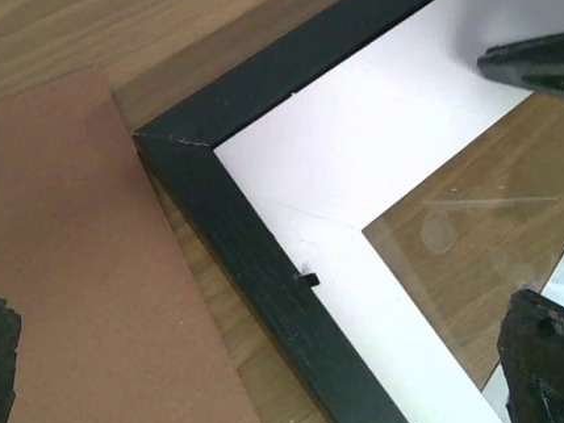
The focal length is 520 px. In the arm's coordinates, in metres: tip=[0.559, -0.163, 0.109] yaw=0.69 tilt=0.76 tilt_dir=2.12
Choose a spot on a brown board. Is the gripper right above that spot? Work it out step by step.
Brown board: at (21, 201)
Where the gripper would land: (225, 316)
Gap right in the picture ≈ -0.071 m
Gap up in the picture ≈ 0.039 m
Picture right, in the arm's axes = (cos(yaw), sin(yaw)) = (cos(0.69), sin(0.69)) = (0.771, 0.637)
Picture up, in the arm's axes = (-sin(yaw), cos(yaw)) = (-0.637, 0.771)
Move = gap right · picture right + gap up · picture up = -0.071 · (0.771, 0.637) + 0.039 · (-0.637, 0.771) = (-0.080, -0.015) m
Goal = tip + move = (0.559, -0.163) + (-0.080, -0.015) = (0.479, -0.178) m
Distance to move = √((-0.080)² + (-0.015)²) = 0.081 m
Lined up (within 0.02 m)? 0.081 ≥ 0.02, so no
